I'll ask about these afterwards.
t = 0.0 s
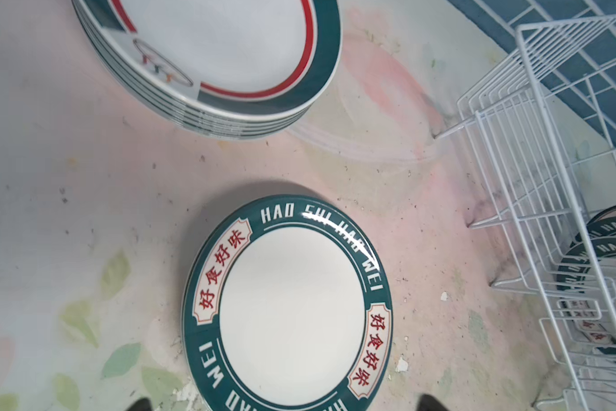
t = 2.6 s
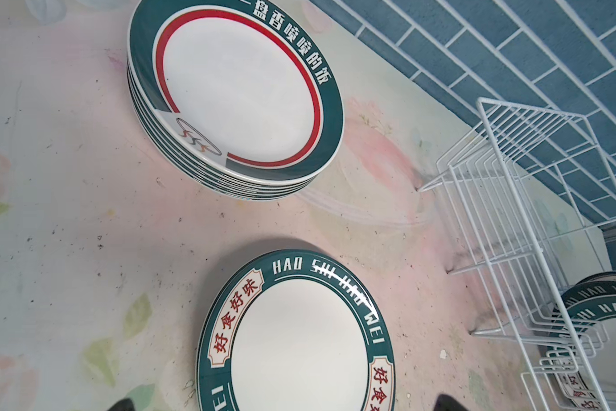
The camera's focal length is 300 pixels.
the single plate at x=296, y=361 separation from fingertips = 17.9 centimetres.
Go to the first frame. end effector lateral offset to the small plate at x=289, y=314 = Right by 0.9 centimetres.
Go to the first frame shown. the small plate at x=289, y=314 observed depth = 25.5 centimetres.
